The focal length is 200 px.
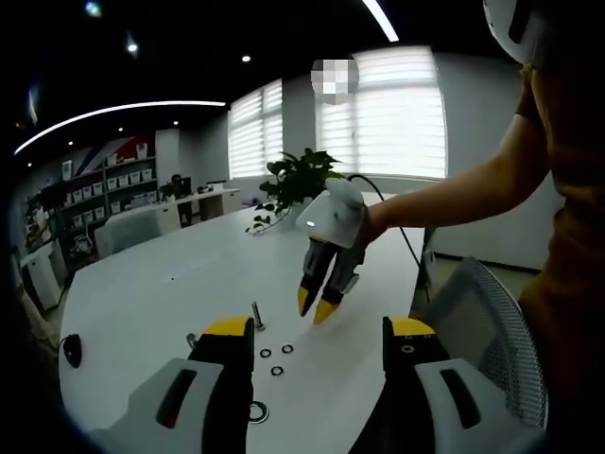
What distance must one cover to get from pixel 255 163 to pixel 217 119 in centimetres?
187.5

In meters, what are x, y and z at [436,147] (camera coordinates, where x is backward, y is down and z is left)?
(-1.824, -0.967, -1.399)

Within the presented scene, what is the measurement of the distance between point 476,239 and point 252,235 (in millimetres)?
2276

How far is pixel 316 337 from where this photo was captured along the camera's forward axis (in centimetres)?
31.0

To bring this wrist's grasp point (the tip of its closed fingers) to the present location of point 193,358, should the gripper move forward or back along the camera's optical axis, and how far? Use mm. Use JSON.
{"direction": "back", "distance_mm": 55}

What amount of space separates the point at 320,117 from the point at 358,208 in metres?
2.828

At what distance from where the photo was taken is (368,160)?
7.745ft

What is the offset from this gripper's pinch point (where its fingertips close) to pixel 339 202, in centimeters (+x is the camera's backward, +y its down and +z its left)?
(-9.7, -9.0, -2.5)

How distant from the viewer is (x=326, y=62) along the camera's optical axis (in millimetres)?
2170

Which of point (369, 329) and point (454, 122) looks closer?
point (369, 329)

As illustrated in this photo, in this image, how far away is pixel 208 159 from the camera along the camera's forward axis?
4.418 m

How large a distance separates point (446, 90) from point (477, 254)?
192.2cm

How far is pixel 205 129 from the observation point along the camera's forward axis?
4.242 meters

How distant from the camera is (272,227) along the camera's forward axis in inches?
37.63

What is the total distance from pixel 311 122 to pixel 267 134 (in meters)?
1.028

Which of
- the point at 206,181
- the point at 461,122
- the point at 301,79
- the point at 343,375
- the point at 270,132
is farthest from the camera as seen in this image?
the point at 206,181

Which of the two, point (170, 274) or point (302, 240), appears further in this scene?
point (302, 240)

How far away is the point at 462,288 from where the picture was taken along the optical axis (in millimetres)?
226

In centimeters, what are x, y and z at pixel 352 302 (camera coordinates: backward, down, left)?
(-39.8, 14.8, -8.1)

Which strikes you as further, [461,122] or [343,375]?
[461,122]

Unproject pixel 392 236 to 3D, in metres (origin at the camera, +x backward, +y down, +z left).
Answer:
(-0.762, 0.020, -0.319)

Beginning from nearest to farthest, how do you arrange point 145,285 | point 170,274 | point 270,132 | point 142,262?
point 145,285 → point 170,274 → point 142,262 → point 270,132

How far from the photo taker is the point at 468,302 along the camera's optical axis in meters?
0.208

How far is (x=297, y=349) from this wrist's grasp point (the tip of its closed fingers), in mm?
216

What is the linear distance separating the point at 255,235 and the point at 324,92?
2.565 m

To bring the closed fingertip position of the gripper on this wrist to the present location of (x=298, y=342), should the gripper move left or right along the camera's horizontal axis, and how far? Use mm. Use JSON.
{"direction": "left", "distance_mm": 29}

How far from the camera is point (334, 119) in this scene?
2.439 meters
